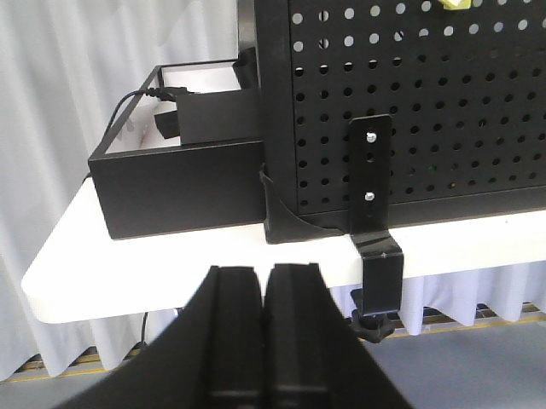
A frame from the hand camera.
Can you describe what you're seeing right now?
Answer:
A white tabletop holds a long black open-topped box and a black perforated panel held by a clamp, with pale curtain-like material behind and the dark jaws of my gripper at the bottom.
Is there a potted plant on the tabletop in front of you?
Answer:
No, there isn't.
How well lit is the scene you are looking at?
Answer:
Brightly and fairly evenly lit
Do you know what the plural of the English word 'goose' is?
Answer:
Geese
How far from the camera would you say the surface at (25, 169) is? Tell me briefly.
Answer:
Measured from the camera, the surface at (25, 169) is 1.060m away.
